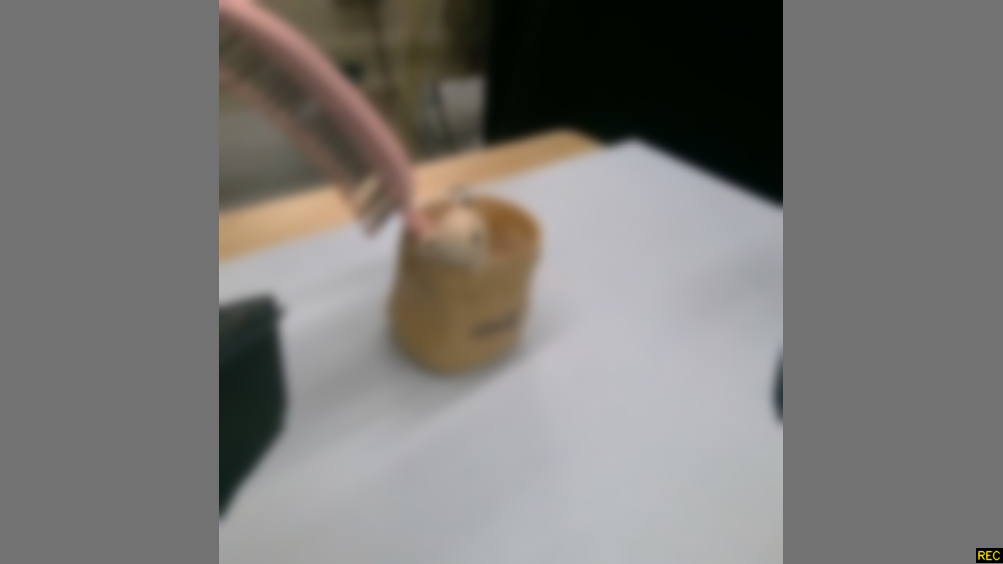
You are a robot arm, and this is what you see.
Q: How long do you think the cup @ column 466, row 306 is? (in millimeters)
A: 107
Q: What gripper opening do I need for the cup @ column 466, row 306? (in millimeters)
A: 76
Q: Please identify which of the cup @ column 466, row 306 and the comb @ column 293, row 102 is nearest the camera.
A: comb
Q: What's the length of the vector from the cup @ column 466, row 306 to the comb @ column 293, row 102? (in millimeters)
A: 126
